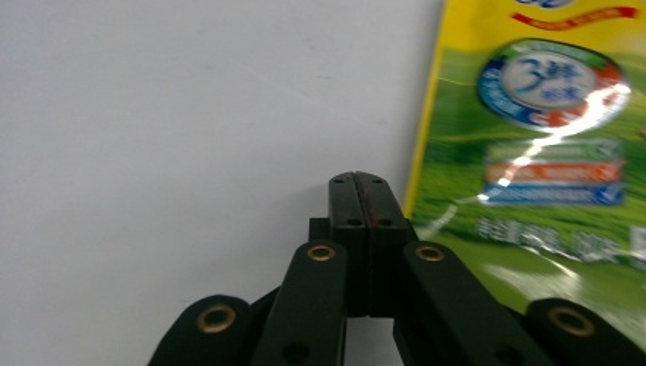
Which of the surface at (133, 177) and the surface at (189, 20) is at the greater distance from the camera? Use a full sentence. Comparing the surface at (133, 177) with the surface at (189, 20), the object at greater depth is the surface at (189, 20).
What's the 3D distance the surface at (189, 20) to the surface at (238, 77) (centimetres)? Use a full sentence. distance from the surface at (189, 20) to the surface at (238, 77) is roughly 5.2 centimetres
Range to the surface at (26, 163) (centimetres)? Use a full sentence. The estimated depth of the surface at (26, 163) from the camera is 13.6 centimetres.
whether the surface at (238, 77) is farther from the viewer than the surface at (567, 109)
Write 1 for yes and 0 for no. 1
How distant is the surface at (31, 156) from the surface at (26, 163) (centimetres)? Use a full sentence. distance from the surface at (26, 163) to the surface at (31, 156) is roughly 0.4 centimetres
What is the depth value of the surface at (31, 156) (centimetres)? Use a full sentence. The picture puts the surface at (31, 156) at a depth of 13.7 centimetres.
